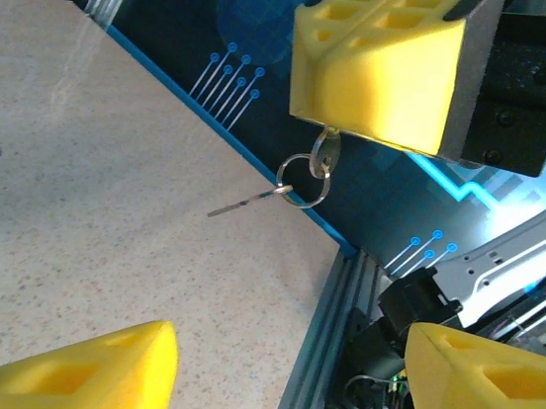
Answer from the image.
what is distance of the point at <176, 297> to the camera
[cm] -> 38.6 centimeters
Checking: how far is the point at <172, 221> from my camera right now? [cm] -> 46.7 centimeters
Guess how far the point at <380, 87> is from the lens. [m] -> 0.093 meters
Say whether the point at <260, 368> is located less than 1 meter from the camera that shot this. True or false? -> True
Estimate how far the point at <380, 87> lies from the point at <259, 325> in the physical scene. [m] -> 0.379 meters
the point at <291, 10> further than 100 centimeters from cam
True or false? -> False
